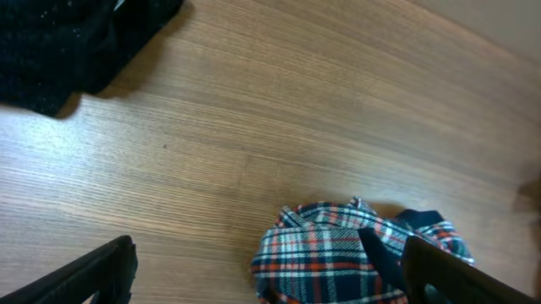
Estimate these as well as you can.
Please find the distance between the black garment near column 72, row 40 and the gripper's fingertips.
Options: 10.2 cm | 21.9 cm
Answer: 21.9 cm
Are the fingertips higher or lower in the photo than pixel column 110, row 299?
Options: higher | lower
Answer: higher
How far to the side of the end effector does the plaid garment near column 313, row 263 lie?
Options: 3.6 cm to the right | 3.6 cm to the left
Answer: 3.6 cm to the right
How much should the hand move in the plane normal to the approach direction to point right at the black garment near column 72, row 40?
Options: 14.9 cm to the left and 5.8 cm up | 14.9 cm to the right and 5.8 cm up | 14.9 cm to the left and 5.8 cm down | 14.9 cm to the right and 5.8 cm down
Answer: 14.9 cm to the left and 5.8 cm up
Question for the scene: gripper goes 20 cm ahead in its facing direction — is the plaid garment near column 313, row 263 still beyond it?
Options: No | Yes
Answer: No
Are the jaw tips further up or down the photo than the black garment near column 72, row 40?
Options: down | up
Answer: down
